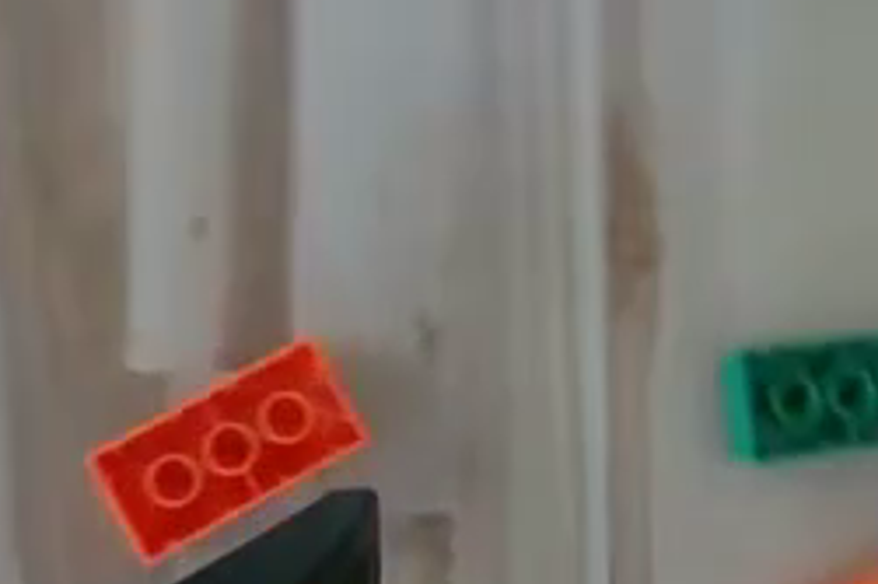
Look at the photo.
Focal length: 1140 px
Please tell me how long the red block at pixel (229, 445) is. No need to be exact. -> 3 in
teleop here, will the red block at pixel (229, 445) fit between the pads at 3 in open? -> yes
